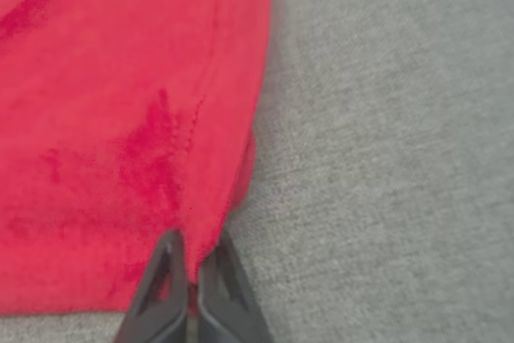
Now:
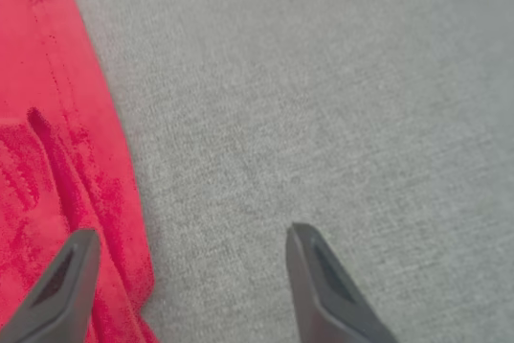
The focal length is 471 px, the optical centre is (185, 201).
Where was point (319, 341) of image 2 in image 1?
on the gripper
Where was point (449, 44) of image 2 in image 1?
out of view
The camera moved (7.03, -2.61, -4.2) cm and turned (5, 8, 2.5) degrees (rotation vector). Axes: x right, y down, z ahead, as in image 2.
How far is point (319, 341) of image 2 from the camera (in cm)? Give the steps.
Same point in image 1: it moves with the camera, so can't triangulate
Estimated depth ≈ 8.6 cm
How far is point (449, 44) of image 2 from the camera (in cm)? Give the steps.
Same point in image 1: out of view, so can't triangulate
Estimated depth ≈ 14.9 cm
